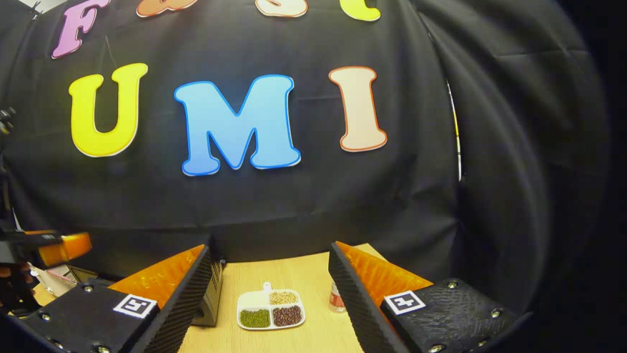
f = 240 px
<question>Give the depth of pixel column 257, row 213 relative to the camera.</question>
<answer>61.3 centimetres</answer>
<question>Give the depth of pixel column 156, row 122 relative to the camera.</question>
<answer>47.8 centimetres</answer>
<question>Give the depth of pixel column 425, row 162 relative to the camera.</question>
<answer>68.4 centimetres</answer>
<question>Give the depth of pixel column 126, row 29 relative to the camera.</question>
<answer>36.9 centimetres</answer>
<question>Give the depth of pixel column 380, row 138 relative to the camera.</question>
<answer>64.6 centimetres</answer>
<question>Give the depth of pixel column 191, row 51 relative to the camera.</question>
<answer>45.9 centimetres</answer>
